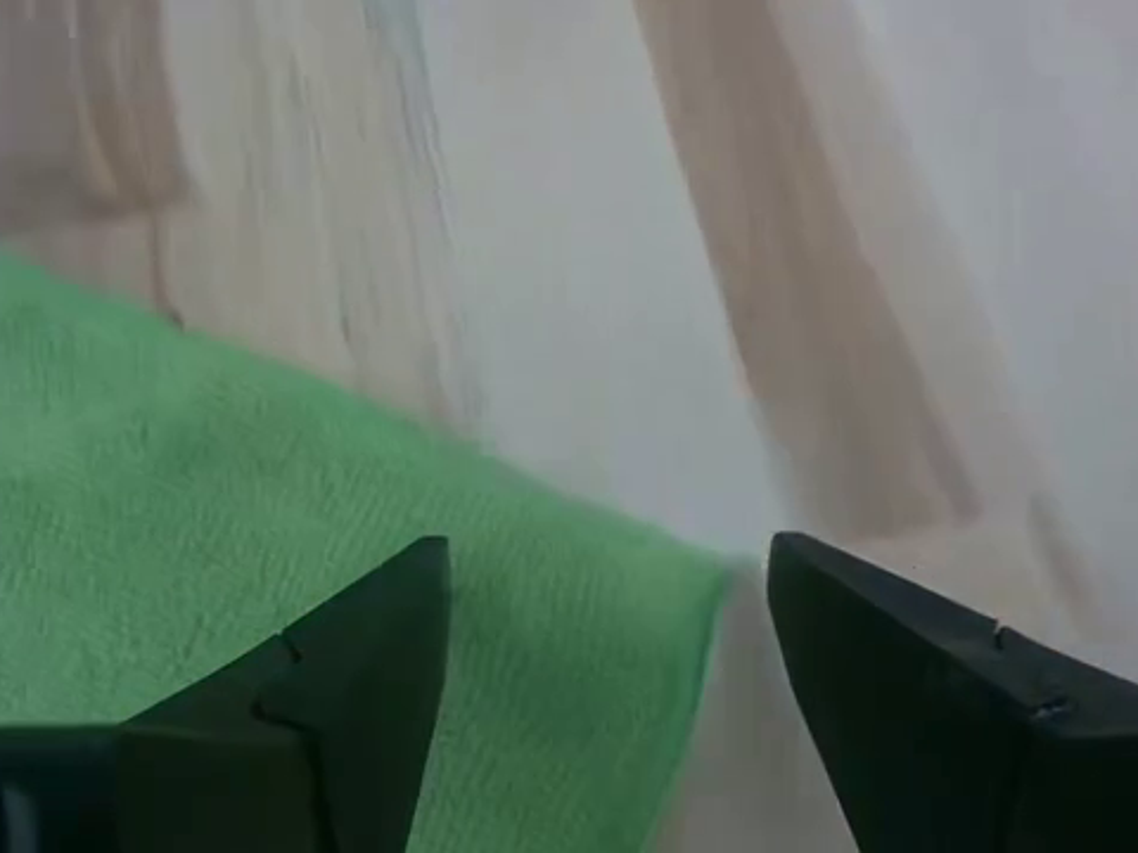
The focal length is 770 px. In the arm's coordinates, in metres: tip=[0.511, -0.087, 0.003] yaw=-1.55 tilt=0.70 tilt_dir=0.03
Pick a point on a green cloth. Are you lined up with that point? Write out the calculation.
Green cloth: at (84, 494)
Going straight down, the gripper lands at: (606, 570)
Error right in the picture ≈ -0.086 m
Error up in the picture ≈ 0.013 m
Picture right, in the arm's axes = (cos(yaw), sin(yaw)) = (cos(-1.55), sin(-1.55)) = (0.021, -1.000)
Picture up, in the arm's axes = (-sin(yaw), cos(yaw)) = (1.000, 0.021)
Move = error right · picture right + error up · picture up = -0.086 · (0.021, -1.000) + 0.013 · (1.000, 0.021) = (0.011, 0.086) m
New position = tip + move = (0.511, -0.087) + (0.011, 0.086) = (0.522, -0.001) m
Distance to move = √(0.011² + 0.086²) = 0.087 m
Lined up (within 0.02 m)? 0.087 ≥ 0.02, so no
